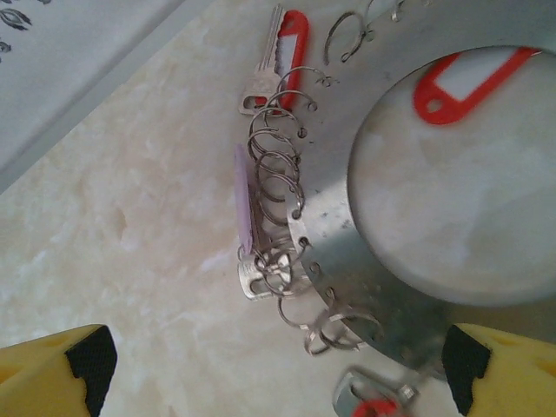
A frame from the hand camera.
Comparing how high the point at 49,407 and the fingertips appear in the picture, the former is lower.
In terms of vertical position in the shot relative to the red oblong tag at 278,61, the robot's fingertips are further down.
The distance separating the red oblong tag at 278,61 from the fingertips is 12.7 cm.
